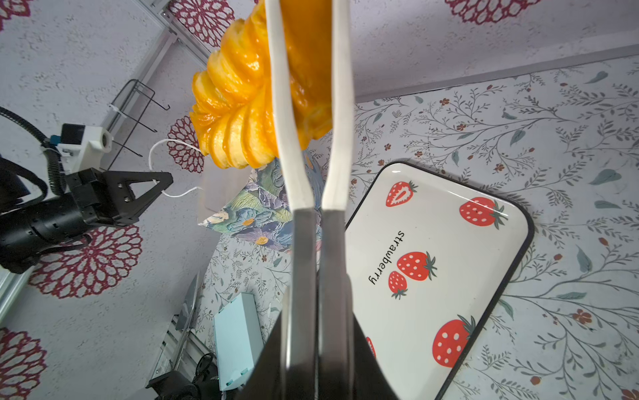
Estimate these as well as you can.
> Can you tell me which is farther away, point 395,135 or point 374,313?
point 395,135
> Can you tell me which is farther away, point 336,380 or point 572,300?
point 572,300
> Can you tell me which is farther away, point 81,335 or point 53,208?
point 81,335
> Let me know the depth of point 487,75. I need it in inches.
18.3
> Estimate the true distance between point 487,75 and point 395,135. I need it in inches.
8.2
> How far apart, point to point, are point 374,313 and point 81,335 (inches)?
28.1
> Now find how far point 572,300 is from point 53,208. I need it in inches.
26.5
